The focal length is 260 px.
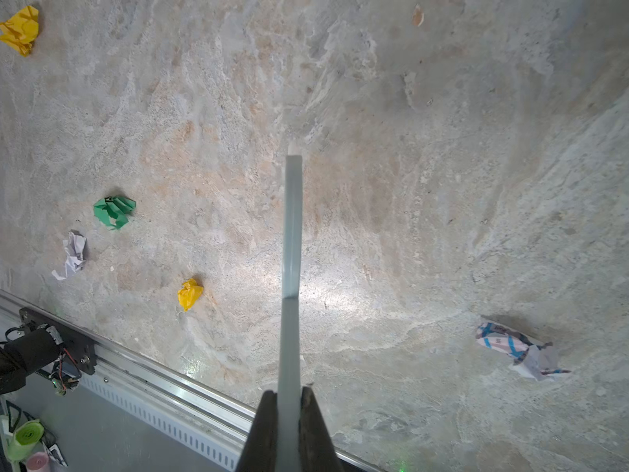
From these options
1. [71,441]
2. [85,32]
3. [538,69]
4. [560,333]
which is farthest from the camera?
[71,441]

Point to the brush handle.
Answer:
(291, 245)

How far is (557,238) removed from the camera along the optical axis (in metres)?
0.217

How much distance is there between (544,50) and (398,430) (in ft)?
1.055

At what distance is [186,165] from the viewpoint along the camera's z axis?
11.29 inches

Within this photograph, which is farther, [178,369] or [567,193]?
[178,369]

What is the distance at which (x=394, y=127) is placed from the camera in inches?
8.99

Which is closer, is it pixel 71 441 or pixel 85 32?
pixel 85 32

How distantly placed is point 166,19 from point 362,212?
262 millimetres

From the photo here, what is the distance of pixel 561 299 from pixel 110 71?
480 millimetres

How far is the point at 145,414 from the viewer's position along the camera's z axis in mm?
402

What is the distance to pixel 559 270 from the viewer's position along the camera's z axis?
8.71 inches

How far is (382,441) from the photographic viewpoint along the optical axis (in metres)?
0.293

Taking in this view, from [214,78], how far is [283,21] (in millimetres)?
79

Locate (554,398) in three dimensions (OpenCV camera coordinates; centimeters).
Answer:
(19.7, 12.7, 24.0)

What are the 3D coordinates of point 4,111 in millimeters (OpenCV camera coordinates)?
(-462, -177, 351)

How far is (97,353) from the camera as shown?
41.0cm

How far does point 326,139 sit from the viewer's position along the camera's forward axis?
0.799 feet
